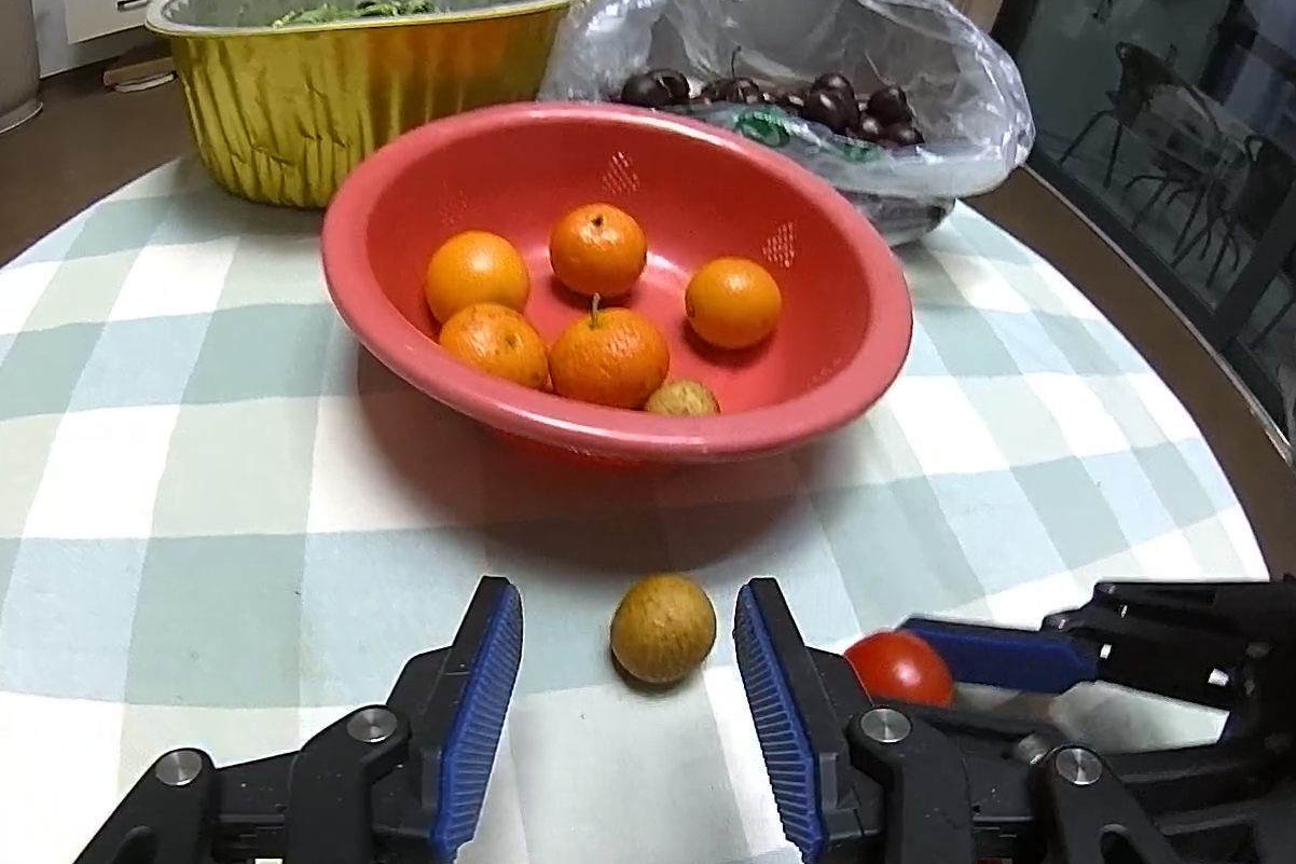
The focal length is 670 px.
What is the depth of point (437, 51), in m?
0.235
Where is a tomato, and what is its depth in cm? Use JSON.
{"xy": [895, 664], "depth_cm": 15.4}
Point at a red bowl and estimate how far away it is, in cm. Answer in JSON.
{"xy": [703, 193], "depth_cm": 28.0}
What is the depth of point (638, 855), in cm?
13.7
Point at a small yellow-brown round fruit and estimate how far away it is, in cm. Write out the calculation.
Location: (661, 626)
Edges: (630, 674), (696, 583)
Size in pixels = sqrt((696 - 630)^2 + (674 - 583)^2) = 112 px
Real size ≈ 2.8 cm
Distance = focal length * real size / size in pixels = 670 * 2.8 / 112 = 16.7 cm
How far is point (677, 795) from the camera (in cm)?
14.9
